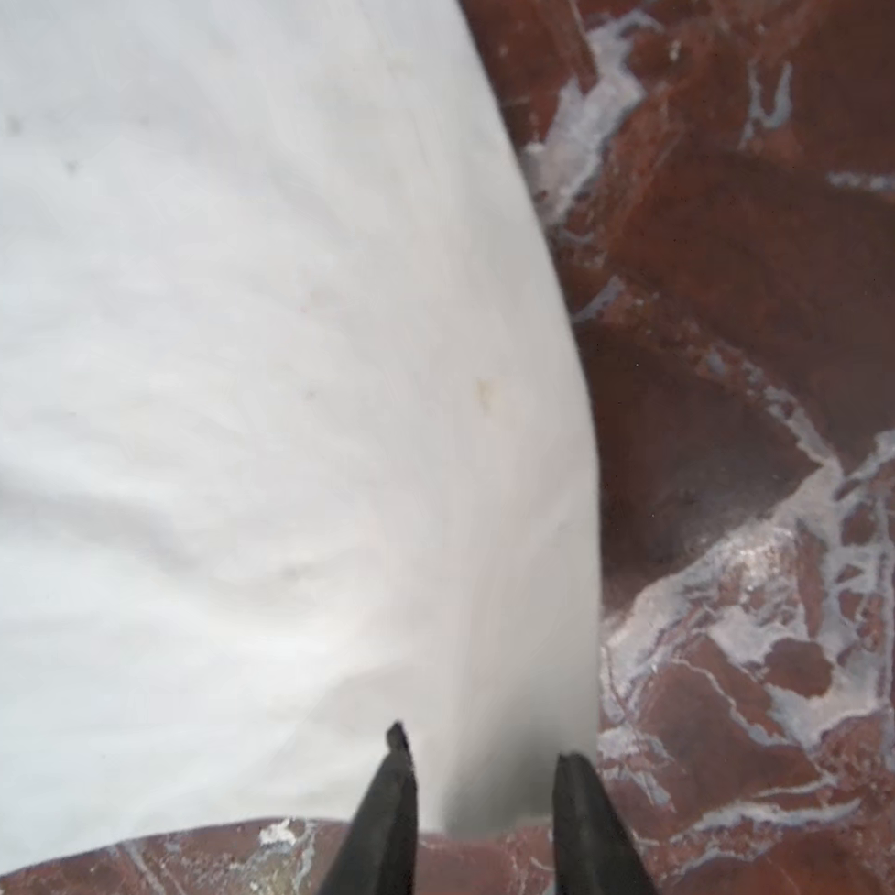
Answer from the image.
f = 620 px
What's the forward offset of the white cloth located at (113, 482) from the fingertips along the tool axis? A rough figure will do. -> 6 cm from the fingertips.
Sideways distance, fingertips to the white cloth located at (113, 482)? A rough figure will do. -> Something like 8 cm to the left.
